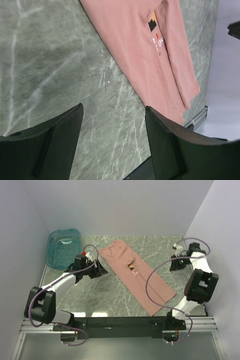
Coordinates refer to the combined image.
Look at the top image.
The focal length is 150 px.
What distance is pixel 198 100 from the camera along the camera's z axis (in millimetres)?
639

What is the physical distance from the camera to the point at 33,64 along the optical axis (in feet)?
0.597

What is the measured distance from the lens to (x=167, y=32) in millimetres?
365

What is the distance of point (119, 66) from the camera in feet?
0.919

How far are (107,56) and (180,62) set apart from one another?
28.4cm

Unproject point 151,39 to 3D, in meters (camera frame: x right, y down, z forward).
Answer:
(0.072, -0.115, 0.325)

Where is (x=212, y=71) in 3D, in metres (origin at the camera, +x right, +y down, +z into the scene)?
(0.436, -0.093, 0.681)

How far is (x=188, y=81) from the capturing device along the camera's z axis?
501 millimetres

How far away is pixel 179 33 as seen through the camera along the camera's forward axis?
0.409m

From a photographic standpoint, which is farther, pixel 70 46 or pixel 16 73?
pixel 70 46

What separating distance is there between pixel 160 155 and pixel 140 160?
0.344 m

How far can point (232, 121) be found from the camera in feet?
2.242

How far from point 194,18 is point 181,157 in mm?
521

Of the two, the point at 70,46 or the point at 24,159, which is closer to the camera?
the point at 24,159

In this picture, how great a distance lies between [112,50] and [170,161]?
21.3cm

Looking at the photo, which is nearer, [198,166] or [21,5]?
[198,166]

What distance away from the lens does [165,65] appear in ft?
1.286
